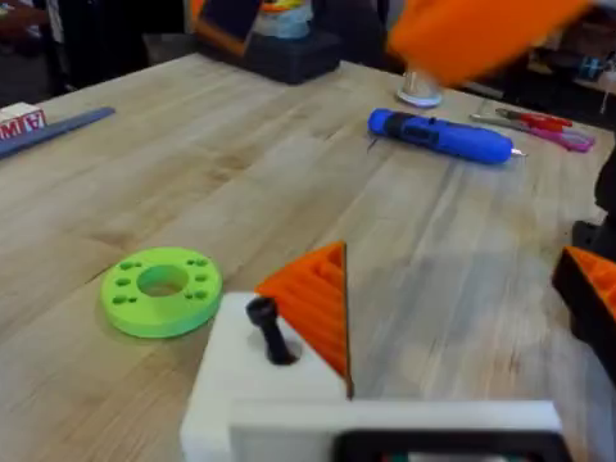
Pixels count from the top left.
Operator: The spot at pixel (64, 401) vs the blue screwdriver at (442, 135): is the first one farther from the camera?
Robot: No
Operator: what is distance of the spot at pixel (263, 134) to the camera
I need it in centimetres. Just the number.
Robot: 65.3
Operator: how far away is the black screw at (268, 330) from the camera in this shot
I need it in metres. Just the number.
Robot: 0.155
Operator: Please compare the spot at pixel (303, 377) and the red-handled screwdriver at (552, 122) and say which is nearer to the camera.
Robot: spot at pixel (303, 377)
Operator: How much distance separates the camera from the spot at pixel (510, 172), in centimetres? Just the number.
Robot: 63.4
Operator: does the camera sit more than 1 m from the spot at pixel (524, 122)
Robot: No
